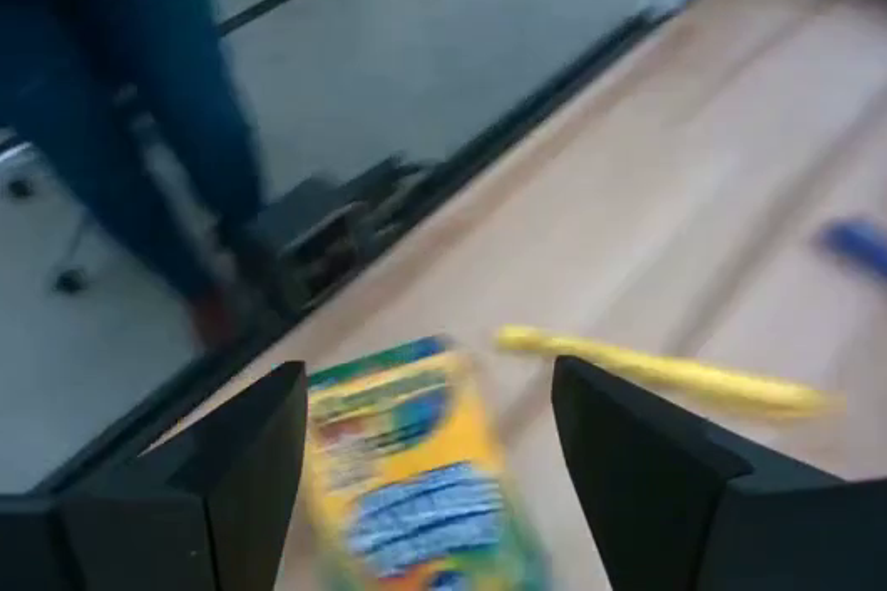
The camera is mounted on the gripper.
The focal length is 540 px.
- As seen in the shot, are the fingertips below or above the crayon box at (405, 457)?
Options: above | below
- above
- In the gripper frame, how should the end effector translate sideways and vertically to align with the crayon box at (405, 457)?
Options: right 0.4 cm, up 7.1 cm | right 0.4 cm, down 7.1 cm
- right 0.4 cm, down 7.1 cm
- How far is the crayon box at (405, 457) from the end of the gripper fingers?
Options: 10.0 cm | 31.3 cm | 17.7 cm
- 10.0 cm
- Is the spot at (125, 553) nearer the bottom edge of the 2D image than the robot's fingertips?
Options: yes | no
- yes
